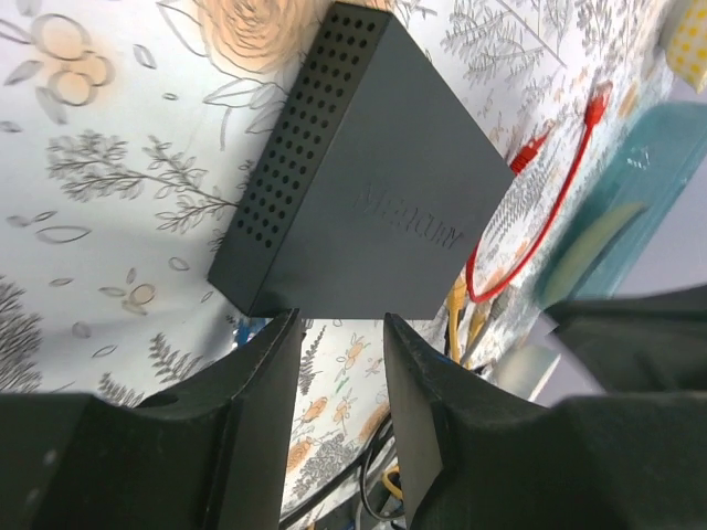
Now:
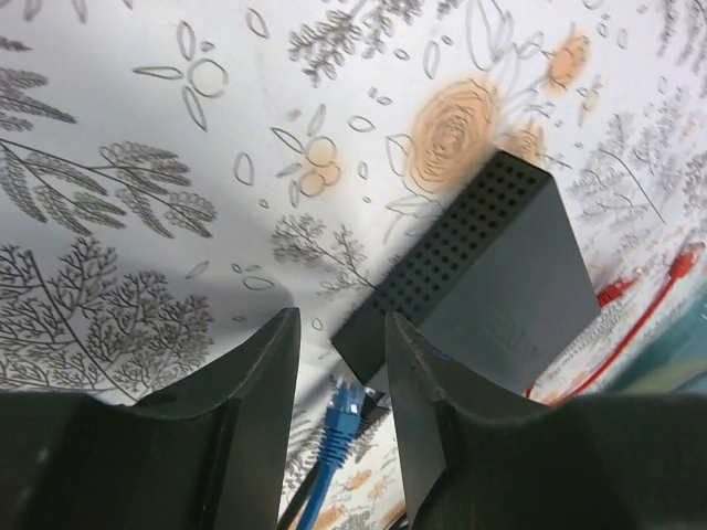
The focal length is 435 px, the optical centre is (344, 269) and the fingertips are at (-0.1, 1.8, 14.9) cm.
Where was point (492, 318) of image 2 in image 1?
[385, 207]
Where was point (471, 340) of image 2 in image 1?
[367, 237]
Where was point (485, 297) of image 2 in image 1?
[363, 184]
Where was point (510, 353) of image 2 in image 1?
[424, 242]
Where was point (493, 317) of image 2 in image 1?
[387, 205]
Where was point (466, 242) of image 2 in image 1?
[317, 122]
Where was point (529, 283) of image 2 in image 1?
[415, 157]
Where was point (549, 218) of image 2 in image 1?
[409, 71]
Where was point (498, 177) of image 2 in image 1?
[337, 34]
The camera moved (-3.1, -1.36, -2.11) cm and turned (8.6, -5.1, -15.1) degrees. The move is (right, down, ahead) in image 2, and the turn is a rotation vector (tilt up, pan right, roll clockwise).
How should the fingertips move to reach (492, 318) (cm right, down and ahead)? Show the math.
In image 1: (385, 207)
Lens distortion: small
Corrected for the turn = (385, 207) rotated by (-8.6, 5.1, 15.1) degrees = (430, 290)
Parallax in x = 430 - 492 = -62 px
Pixels from centre = 430 - 344 = 86 px
Depth = (focal length * move right - pixels from centre * move ahead) / parallax = (435 * (-3.1) - 86 * (-2.11)) / (-62) = (-1348.5 - (-181.46)) / (-62) = -1167.04 / (-62) = 18.8 cm
Right of the camera = (x - centre x) * depth / focal length = (492 - 344) * 18.8 / 435 = 6.4 cm
Down from the camera = (y - centre y) * depth / focal length = (318 - 269) * 18.8 / 435 = 2.1 cm
From the fingertips = (right, down, depth) - fingertips = (6.4, 2.1, 18.8) - (-0.1, 1.8, 14.9) = (6.5, 0.3, 3.9) cm
Between the fingers? no
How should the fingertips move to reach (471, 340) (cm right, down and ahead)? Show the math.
In image 1: (367, 237)
Lens distortion: small
Corrected for the turn = (367, 237) rotated by (-8.6, 5.1, 15.1) degrees = (405, 314)
Parallax in x = 405 - 471 = -66 px
Pixels from centre = 405 - 344 = 61 px
Depth = (focal length * move right - pixels from centre * move ahead) / parallax = (435 * (-3.1) - 61 * (-2.11)) / (-66) = (-1348.5 - (-128.71)) / (-66) = -1219.79 / (-66) = 18.5 cm
Right of the camera = (x - centre x) * depth / focal length = (471 - 344) * 18.5 / 435 = 5.4 cm
Down from the camera = (y - centre y) * depth / focal length = (340 - 269) * 18.5 / 435 = 3.0 cm
From the fingertips = (right, down, depth) - fingertips = (5.4, 3.0, 18.5) - (-0.1, 1.8, 14.9) = (5.5, 1.2, 3.6) cm
Between the fingers? no
